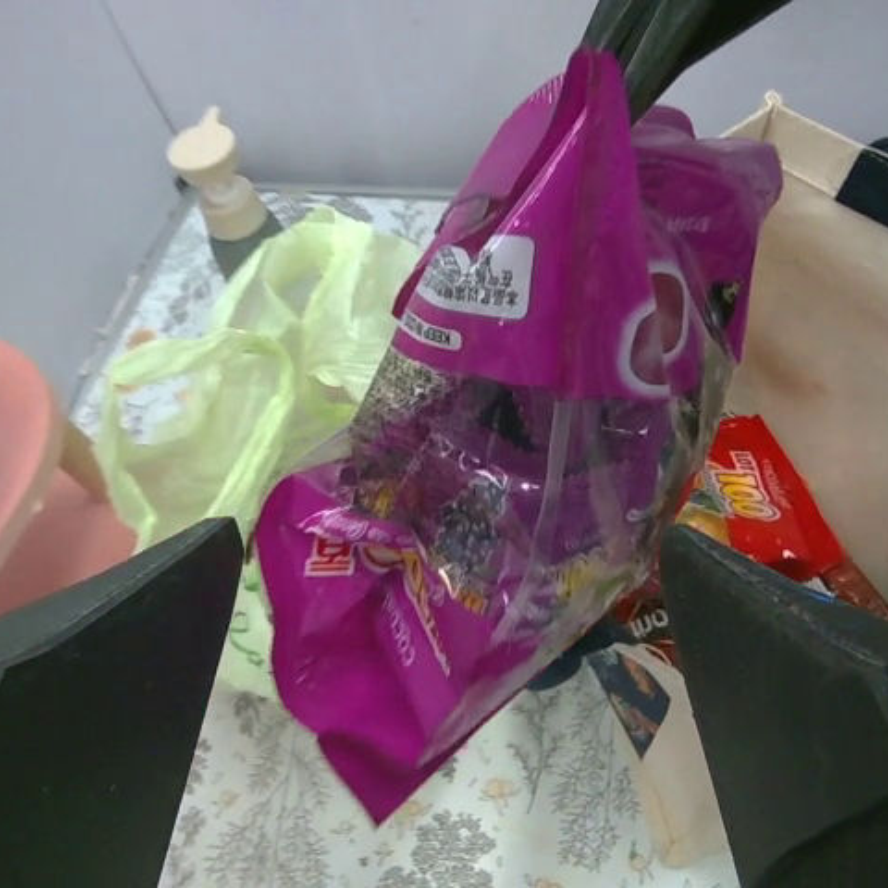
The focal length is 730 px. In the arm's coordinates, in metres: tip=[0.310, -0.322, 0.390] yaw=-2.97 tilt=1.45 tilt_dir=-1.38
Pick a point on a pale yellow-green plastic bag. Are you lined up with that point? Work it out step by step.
Pale yellow-green plastic bag: pixel (228, 389)
Where the gripper would land if lowered vertically: (527, 790)
Gap right in the image ≈ -0.156 m
Gap up in the image ≈ 0.193 m
Image right, in the arm's axes = (cos(yaw), sin(yaw)) = (cos(-2.97), sin(-2.97)) = (-0.985, -0.171)
Image up, in the arm's axes = (-sin(yaw), cos(yaw)) = (0.171, -0.985)
Move = gap right × image right + gap up × image up = -0.156 × (-0.985, -0.171) + 0.193 × (0.171, -0.985) = (0.187, -0.163) m
Target = tip + move = (0.310, -0.322) + (0.187, -0.163) = (0.497, -0.485) m
Distance to move = √(0.187² + (-0.163)²) = 0.248 m
Lined up (within 0.02 m)? 0.248 ≥ 0.02, so no
